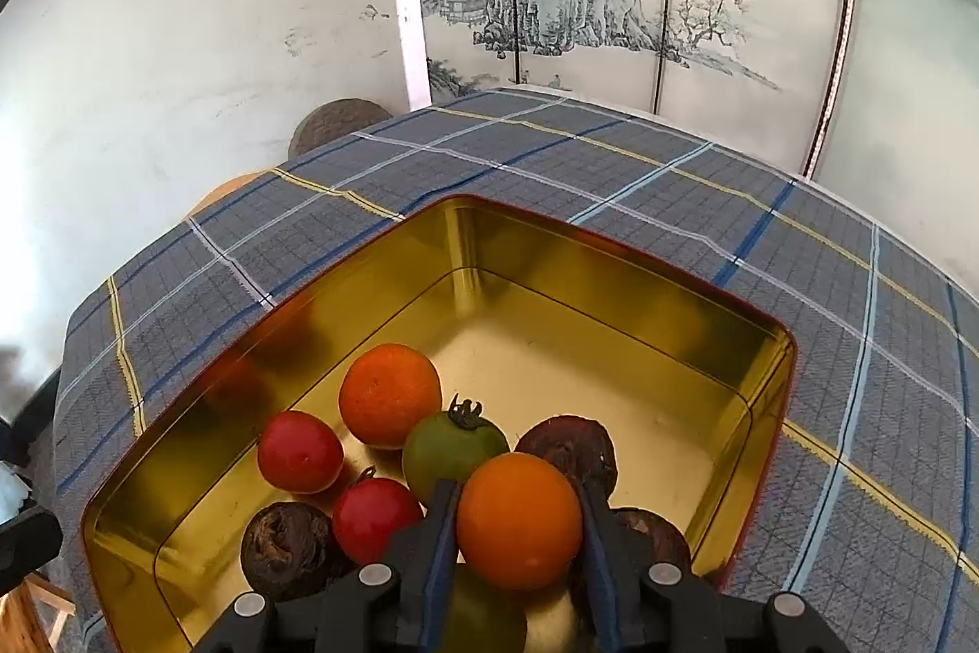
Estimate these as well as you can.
Query: Sweeping the red fruit seen at [299, 447] farther from the orange fruit seen at [518, 522]: fingers go on which side of the red fruit seen at [299, 447], right or left, in the camera view?
[A] right [B] left
Result: A
Query: In a left-right flipped copy of this picture, which side would the red fruit seen at [299, 447] be on relative to the orange fruit seen at [518, 522], right or left?
[A] left [B] right
Result: B
